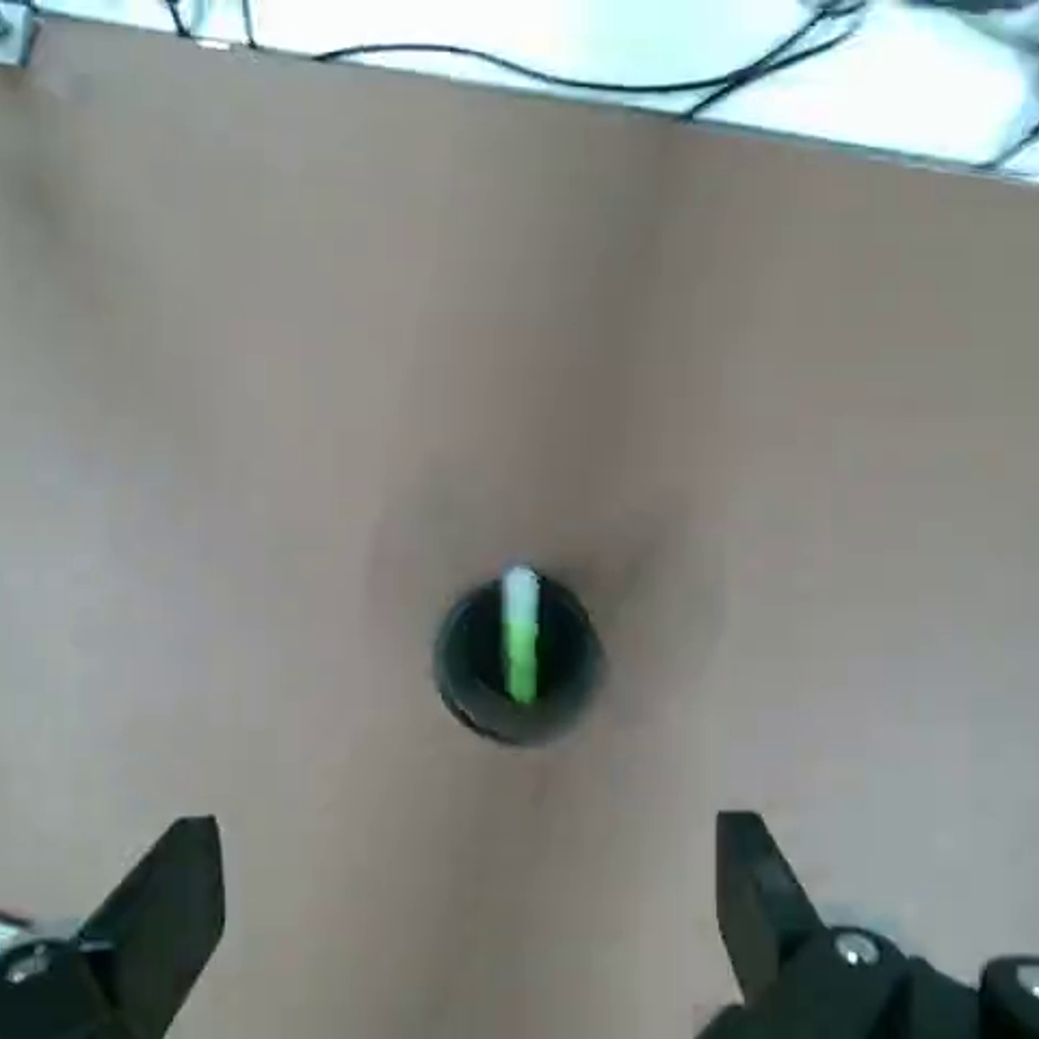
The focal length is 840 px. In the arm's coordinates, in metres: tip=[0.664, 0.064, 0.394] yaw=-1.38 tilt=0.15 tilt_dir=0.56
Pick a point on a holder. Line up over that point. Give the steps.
Holder: at (566, 659)
Spot straight below the gripper: (543, 630)
Offset right in the picture: about 0.013 m
Offset up in the picture: about -0.015 m
Picture right, in the arm's axes = (cos(yaw), sin(yaw)) = (cos(-1.38), sin(-1.38)) = (0.190, -0.982)
Picture up, in the arm's axes = (-sin(yaw), cos(yaw)) = (0.982, 0.190)
Move = offset right * picture right + offset up * picture up = 0.013 * (0.190, -0.982) + (-0.015) * (0.982, 0.190) = (-0.012, -0.016) m
New position = tip + move = (0.664, 0.064) + (-0.012, -0.016) = (0.652, 0.048) m
Length of the move = sqrt((-0.012)^2 + (-0.016)^2) = 0.02000 m
Lined up before the move (within 0.02 m)? 0.02000 >= 0.02, so no
